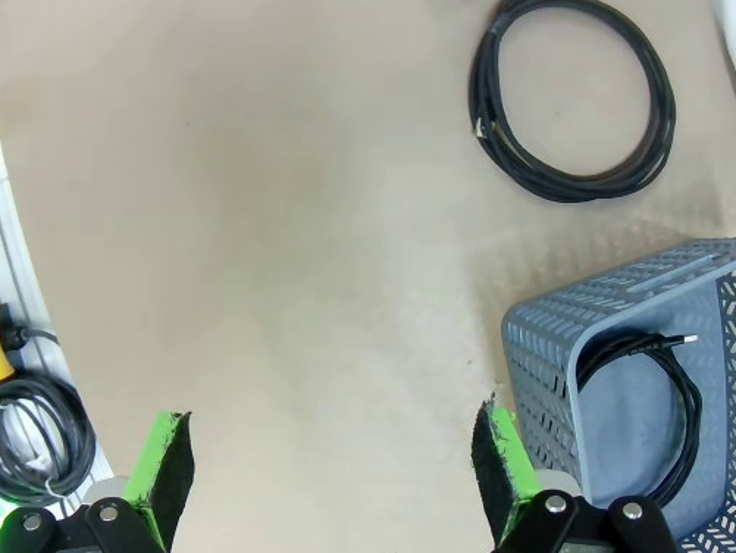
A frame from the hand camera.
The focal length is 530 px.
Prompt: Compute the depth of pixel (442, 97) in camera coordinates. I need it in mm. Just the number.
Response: 347

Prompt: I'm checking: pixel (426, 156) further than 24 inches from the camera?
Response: no

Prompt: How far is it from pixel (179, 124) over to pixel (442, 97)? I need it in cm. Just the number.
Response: 18

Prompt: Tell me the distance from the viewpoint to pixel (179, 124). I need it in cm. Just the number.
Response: 33

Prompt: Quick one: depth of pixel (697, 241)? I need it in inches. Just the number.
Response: 14

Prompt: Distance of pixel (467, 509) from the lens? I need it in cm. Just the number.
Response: 38

